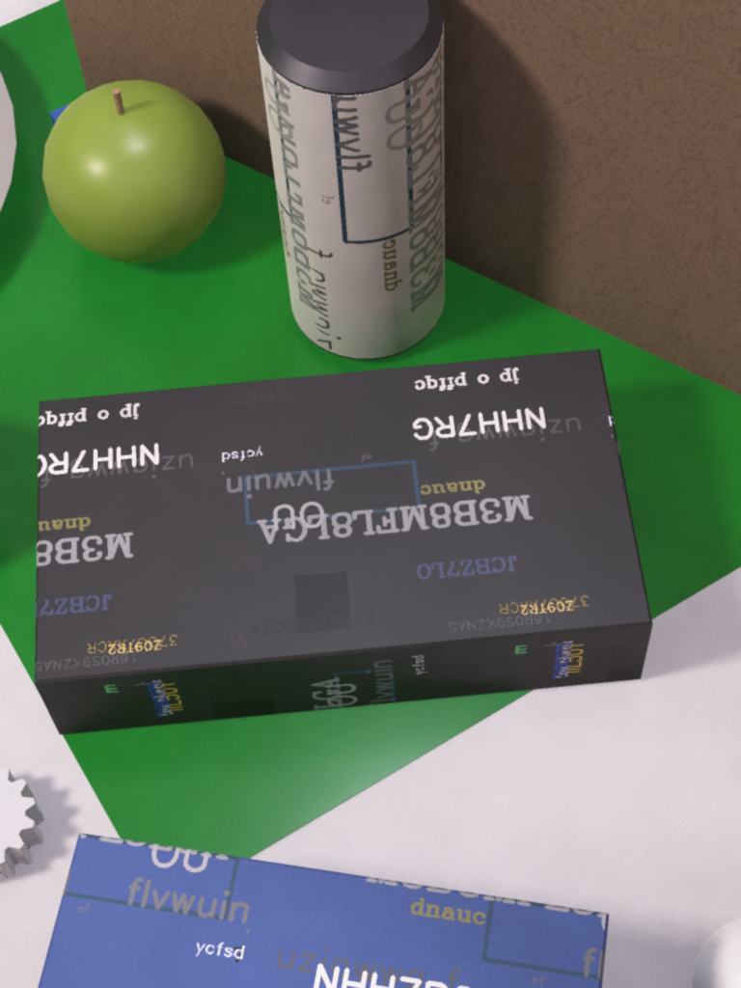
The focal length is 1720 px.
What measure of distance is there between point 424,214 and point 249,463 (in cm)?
9.4

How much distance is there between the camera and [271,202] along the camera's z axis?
622 millimetres

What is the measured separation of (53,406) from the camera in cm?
53.3

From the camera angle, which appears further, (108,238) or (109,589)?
(108,238)

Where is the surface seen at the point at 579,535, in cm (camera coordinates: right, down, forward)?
(6.1, 1.2, 50.2)

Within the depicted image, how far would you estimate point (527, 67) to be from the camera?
0.51 metres

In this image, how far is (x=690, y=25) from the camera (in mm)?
458

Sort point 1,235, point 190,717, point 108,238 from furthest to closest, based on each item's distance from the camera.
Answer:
point 1,235, point 108,238, point 190,717

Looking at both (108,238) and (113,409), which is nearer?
(113,409)

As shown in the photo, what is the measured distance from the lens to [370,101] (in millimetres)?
475

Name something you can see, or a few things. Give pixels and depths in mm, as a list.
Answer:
- box (334, 543): 504 mm

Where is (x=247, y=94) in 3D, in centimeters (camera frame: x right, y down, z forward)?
(-4.3, -13.9, 59.6)

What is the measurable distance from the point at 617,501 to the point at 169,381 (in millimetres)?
165

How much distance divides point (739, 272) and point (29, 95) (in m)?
0.29

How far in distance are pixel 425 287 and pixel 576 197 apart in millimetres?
57

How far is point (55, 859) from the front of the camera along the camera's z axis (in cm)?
49.8

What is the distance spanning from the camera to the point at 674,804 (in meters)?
0.50

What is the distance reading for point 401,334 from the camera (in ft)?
1.88
